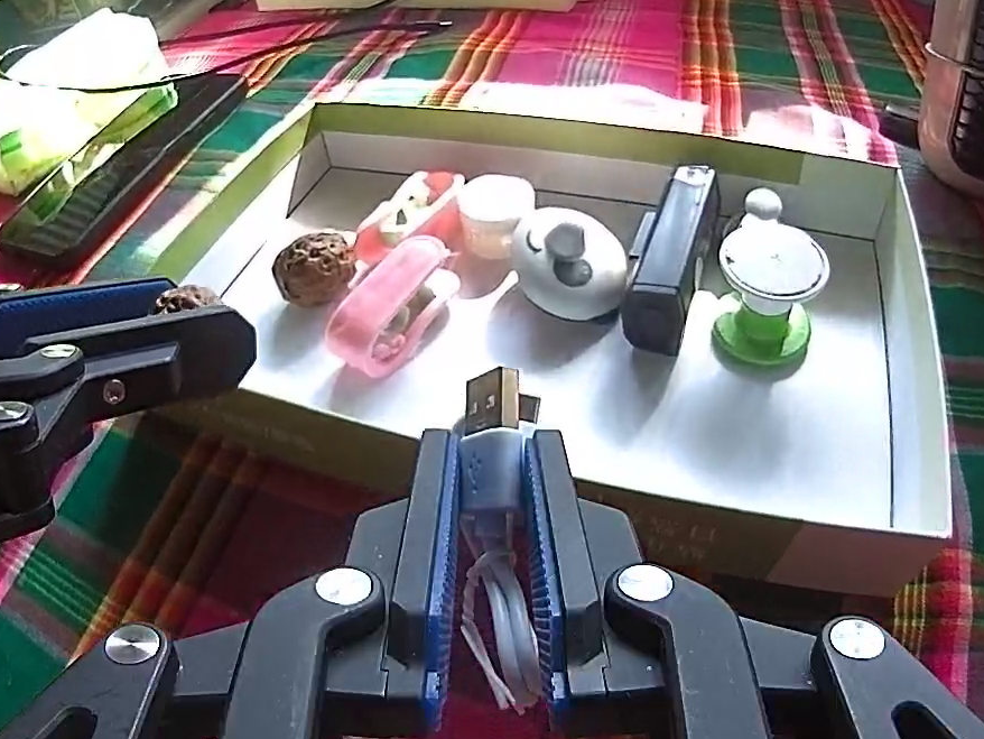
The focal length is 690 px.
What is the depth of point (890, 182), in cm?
21.8
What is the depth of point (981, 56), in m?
0.210
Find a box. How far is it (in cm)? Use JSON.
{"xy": [808, 478], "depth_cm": 17.2}
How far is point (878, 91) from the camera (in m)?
0.329
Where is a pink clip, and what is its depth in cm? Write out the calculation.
Position in the image: (384, 316)
Endpoints: (345, 363), (448, 248)
Span in the image = sqrt((448 - 345)^2 + (363 - 248)^2) = 154 px
Real span ≈ 4.8 cm
Distance from the camera = focal length * real span / span in the image = 690 * 4.8 / 154 = 21.5 cm
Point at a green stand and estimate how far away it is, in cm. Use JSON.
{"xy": [764, 341], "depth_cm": 20.4}
